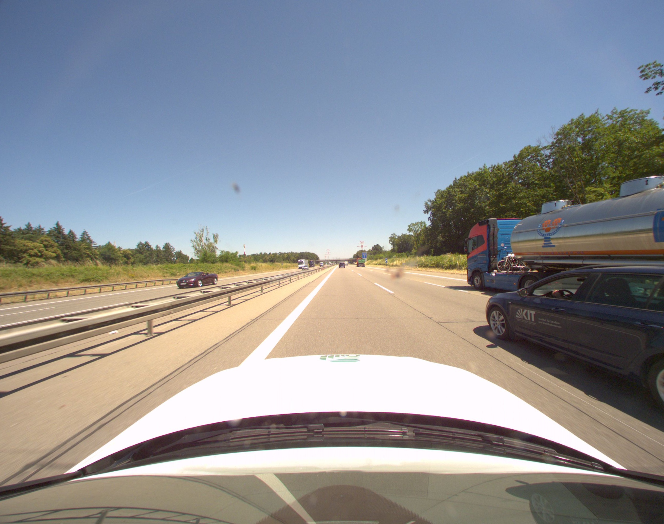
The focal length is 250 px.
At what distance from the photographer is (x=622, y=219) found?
6.53 metres

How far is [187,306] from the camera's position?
6.31 m

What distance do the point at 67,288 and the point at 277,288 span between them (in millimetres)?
18573

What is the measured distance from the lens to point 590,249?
7581 millimetres

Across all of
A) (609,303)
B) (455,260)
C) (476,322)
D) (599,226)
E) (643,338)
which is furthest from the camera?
(455,260)

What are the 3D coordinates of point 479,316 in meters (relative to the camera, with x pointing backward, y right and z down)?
(-6.86, 3.95, 1.52)

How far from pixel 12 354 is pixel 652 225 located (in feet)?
39.1

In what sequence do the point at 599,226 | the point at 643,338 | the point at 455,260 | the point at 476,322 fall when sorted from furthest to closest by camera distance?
the point at 455,260 > the point at 599,226 > the point at 476,322 > the point at 643,338

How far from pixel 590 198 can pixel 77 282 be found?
3684cm

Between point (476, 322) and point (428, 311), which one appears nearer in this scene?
point (476, 322)

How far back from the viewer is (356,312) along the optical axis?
7608mm

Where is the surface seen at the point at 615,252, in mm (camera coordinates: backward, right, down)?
(-6937, 7783, -217)

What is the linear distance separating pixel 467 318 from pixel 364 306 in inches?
127

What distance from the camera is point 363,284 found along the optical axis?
57.9 feet

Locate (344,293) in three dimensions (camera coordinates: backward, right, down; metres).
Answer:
(-12.38, 0.42, 1.63)

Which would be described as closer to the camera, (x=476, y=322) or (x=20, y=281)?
(x=476, y=322)

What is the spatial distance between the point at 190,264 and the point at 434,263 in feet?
142

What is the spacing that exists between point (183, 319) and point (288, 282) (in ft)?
43.8

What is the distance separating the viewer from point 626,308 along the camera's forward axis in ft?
10.1

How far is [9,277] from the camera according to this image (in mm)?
19759

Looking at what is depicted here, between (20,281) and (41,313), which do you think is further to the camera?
(20,281)

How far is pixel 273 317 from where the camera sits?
279 inches

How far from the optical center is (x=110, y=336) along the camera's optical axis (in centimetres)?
555
